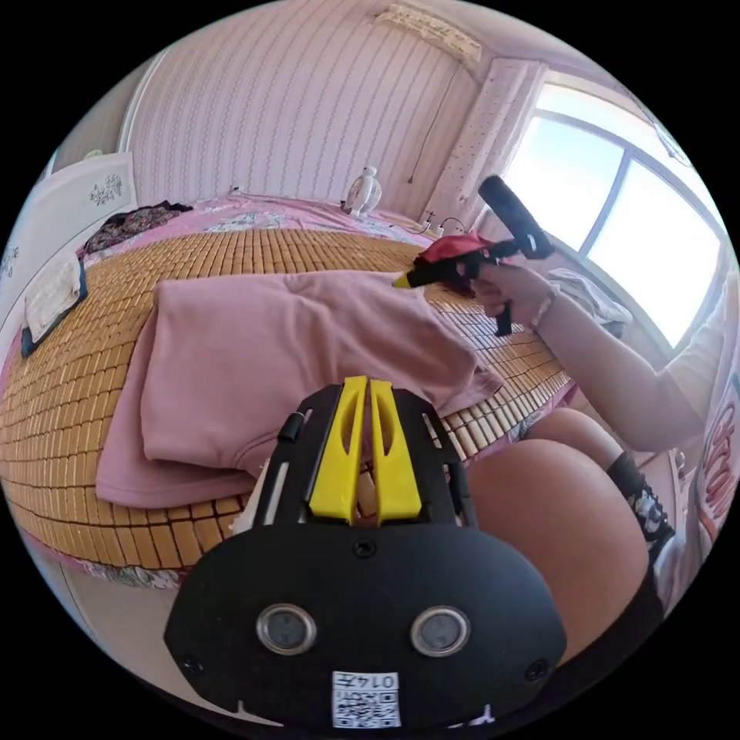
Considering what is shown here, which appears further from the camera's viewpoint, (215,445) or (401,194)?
(401,194)

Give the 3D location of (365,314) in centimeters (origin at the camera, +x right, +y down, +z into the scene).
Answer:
(-0.9, -8.9, 29.8)

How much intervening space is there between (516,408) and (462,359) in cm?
16.2

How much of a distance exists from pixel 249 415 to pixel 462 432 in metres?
0.248

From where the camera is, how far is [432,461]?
75 mm

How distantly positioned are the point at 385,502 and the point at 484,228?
85.75 inches

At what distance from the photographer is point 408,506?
0.060 m

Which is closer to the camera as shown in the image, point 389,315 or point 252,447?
point 252,447

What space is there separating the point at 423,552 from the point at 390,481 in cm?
2.7

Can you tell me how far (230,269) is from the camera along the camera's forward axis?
0.381 metres

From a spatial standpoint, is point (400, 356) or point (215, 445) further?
point (400, 356)

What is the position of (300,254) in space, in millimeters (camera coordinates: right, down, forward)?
(-192, -328, 504)

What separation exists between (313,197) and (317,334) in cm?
181.6

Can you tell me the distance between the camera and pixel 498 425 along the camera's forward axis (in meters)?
0.295

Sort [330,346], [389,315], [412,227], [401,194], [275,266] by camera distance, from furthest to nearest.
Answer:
[401,194] > [412,227] > [275,266] > [389,315] > [330,346]

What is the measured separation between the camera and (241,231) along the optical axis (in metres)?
0.563

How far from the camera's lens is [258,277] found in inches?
11.19

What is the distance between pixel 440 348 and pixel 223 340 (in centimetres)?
27.5

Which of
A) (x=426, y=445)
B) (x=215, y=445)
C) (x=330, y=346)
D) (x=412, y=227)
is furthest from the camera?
(x=412, y=227)

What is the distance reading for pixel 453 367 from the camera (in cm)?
28.4

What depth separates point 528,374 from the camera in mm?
423

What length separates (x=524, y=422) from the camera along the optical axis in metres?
0.334

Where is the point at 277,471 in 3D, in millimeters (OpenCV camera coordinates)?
(-34, 33, 69)
